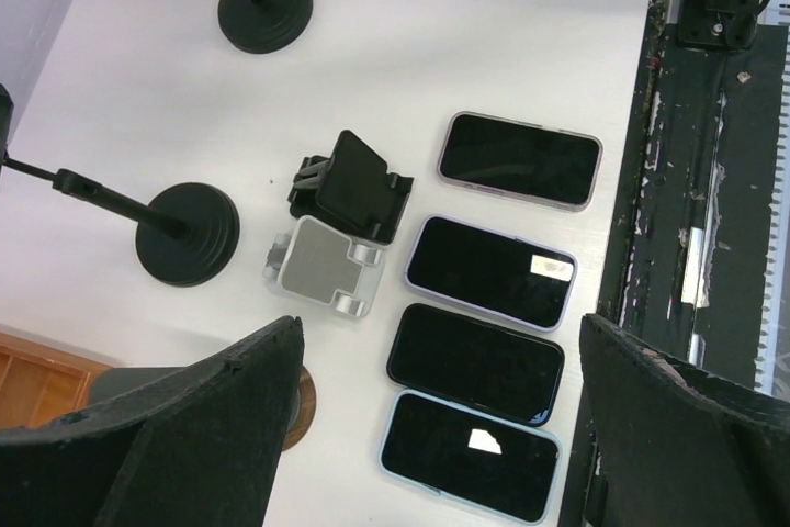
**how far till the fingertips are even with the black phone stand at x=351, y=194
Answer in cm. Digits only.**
22.9

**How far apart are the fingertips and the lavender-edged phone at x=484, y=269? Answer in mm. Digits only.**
293

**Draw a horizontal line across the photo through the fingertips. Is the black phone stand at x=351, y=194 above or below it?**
above

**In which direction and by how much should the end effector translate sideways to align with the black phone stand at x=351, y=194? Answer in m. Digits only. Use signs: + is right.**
-0.078

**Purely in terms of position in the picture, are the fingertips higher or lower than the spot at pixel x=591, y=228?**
lower

